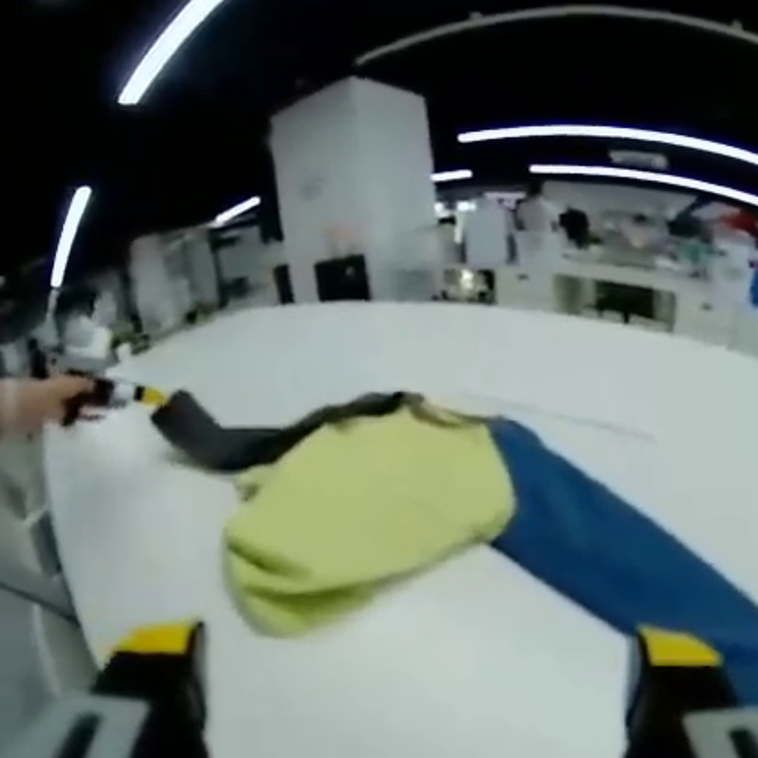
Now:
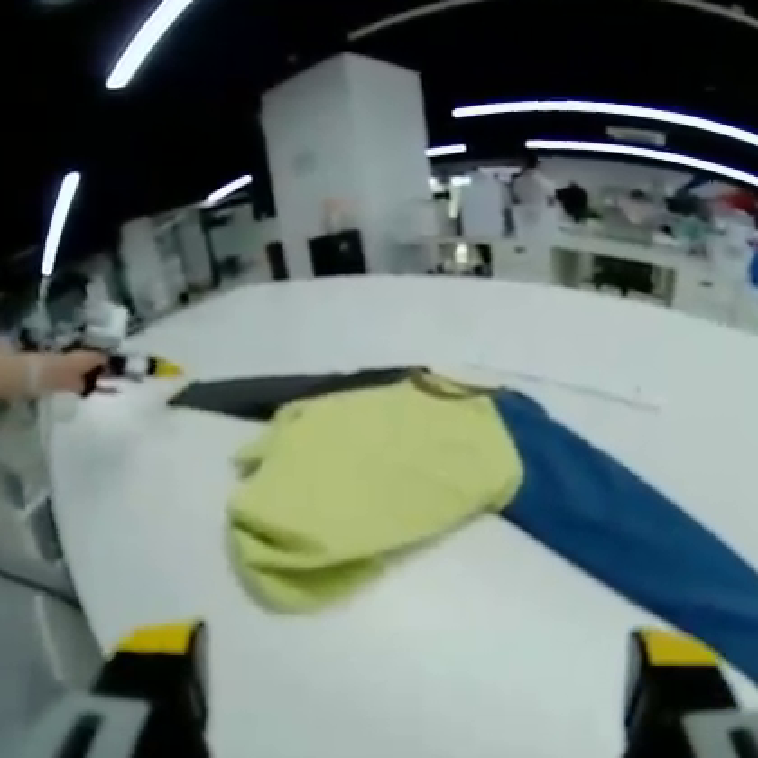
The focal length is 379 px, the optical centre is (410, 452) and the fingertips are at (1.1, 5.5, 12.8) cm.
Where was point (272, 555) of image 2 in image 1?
[265, 580]
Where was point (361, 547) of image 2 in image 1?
[352, 575]
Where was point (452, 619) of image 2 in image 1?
[439, 648]
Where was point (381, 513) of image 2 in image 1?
[373, 541]
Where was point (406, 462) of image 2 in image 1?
[400, 491]
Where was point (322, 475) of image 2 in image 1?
[316, 502]
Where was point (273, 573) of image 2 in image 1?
[266, 596]
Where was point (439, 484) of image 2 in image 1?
[431, 513]
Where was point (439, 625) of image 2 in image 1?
[426, 653]
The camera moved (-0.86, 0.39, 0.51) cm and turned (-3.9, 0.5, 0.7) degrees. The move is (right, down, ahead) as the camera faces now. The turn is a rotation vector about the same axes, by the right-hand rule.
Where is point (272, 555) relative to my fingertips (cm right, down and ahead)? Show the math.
Match in image 1: (265, 580)
Lens distortion: too large to triangulate
Depth ≈ 25.9 cm
Right of the camera ≈ -10.1 cm
Down from the camera ≈ 7.6 cm
Offset = (right, down, depth) - fingertips = (-10.1, 7.6, 25.9) - (1.1, 5.5, 12.8) = (-11.2, 2.1, 13.1) cm
Would closing now pinch that exact spot? no
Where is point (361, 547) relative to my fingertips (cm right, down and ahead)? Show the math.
Match in image 1: (352, 575)
Lens distortion: too large to triangulate
Depth ≈ 27.0 cm
Right of the camera ≈ -3.5 cm
Down from the camera ≈ 7.0 cm
Offset = (right, down, depth) - fingertips = (-3.5, 7.0, 27.0) - (1.1, 5.5, 12.8) = (-4.6, 1.5, 14.2) cm
Would closing now pinch that exact spot? no
